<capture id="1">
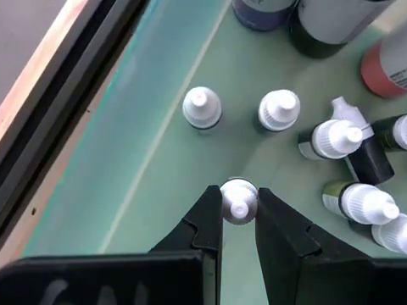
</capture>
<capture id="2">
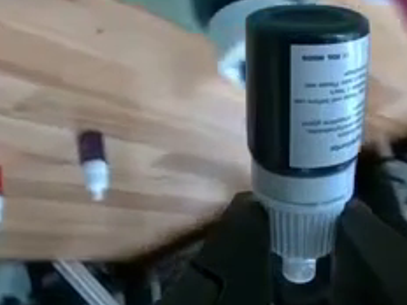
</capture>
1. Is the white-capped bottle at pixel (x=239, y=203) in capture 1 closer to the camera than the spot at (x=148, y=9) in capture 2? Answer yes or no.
yes
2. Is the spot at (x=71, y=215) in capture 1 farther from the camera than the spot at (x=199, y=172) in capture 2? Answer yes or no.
no
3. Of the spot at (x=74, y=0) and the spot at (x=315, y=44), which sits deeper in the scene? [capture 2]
the spot at (x=74, y=0)
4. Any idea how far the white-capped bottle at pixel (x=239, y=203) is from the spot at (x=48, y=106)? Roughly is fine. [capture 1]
about 121 millimetres
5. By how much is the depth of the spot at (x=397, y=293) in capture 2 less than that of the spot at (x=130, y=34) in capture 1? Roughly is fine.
94 millimetres
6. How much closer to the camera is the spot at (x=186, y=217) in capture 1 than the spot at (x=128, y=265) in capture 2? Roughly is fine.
730 millimetres
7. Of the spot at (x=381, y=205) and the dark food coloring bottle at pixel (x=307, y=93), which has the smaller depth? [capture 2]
the dark food coloring bottle at pixel (x=307, y=93)
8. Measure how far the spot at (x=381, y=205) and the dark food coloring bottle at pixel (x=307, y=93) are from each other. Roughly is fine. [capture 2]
about 496 millimetres
